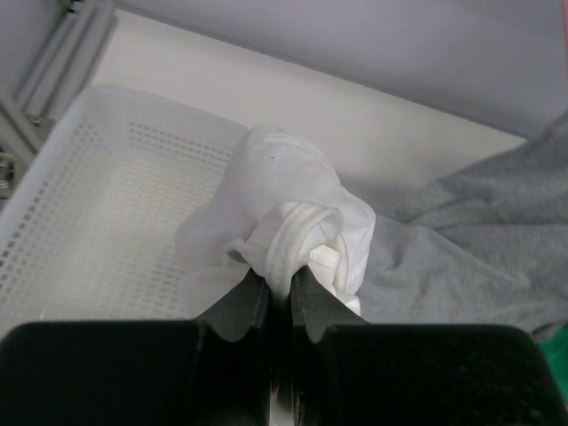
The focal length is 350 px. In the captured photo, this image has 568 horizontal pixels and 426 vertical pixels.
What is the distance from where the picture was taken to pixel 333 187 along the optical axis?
0.15 meters

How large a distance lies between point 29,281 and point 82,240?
0.258 feet

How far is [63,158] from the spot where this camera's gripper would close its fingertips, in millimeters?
373

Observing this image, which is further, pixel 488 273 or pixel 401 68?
pixel 401 68

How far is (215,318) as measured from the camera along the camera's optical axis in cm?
7.9

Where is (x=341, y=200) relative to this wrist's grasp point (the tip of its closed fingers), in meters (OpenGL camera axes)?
(0.026, 0.025, -0.005)

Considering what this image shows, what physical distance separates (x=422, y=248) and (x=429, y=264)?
0.95 inches

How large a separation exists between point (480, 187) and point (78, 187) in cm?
52.2

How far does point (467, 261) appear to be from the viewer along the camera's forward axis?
448mm

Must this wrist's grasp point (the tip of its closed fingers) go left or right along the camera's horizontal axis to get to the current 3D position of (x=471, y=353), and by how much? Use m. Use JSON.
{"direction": "right", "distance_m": 0.019}

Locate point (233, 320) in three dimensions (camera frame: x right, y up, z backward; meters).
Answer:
(-0.011, -0.022, -0.076)

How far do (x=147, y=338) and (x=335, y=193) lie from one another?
0.13 m

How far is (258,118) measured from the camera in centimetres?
60.1

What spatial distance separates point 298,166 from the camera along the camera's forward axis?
148mm

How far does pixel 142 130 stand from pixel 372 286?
0.38m

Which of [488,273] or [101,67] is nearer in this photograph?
[488,273]

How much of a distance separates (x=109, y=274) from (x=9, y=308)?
10.6cm

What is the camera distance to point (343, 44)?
0.64 metres

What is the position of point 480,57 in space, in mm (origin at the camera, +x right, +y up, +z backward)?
(360, 299, -638)

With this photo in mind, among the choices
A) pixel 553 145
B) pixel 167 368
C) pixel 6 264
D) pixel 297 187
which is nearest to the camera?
pixel 167 368

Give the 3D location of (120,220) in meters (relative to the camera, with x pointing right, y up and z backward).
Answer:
(-0.226, -0.003, -0.473)

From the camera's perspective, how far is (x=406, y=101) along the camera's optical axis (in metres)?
0.71

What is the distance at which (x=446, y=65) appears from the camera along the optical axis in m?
0.66

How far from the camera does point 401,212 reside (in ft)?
1.73

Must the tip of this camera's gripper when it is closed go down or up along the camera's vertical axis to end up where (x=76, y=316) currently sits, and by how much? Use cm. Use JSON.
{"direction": "down", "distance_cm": 10.2}

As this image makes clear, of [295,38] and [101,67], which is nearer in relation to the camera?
[101,67]

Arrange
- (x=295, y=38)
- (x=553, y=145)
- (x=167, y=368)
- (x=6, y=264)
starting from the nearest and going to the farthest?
(x=167, y=368)
(x=6, y=264)
(x=553, y=145)
(x=295, y=38)
